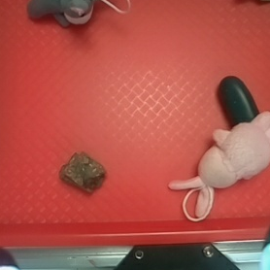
<question>Please report the distance between the lens and the red tray seen at (144, 60). Reply in plain English.</question>
<answer>Close to 301 millimeters.</answer>
<question>Is the breadth of the brown rock seen at (82, 172) smaller than 80 millimeters? Return a boolean.</question>
<answer>true</answer>
